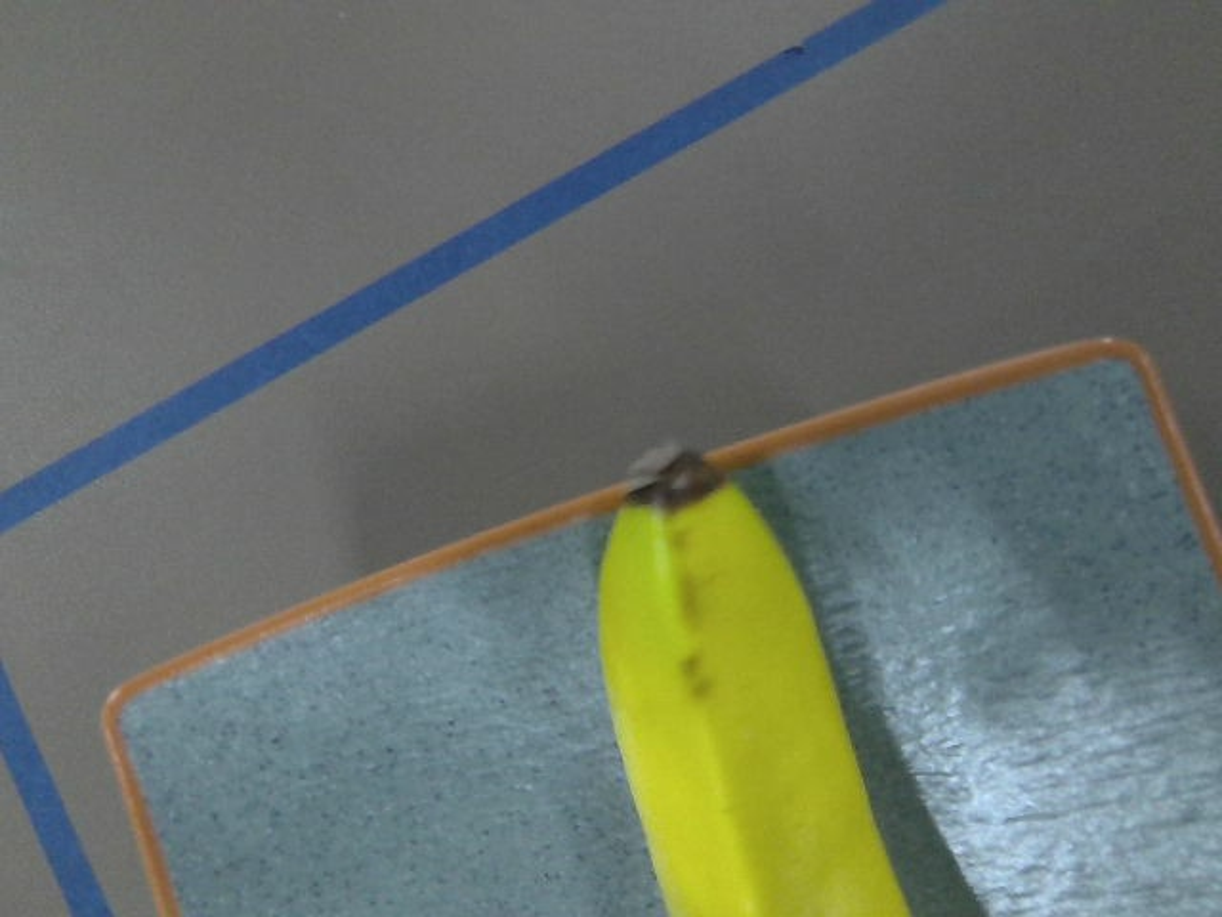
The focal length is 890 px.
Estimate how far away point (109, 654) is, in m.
0.242
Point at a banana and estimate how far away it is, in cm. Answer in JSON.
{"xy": [736, 749], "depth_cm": 14.7}
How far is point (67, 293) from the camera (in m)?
0.250
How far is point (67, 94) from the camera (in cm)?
25.5
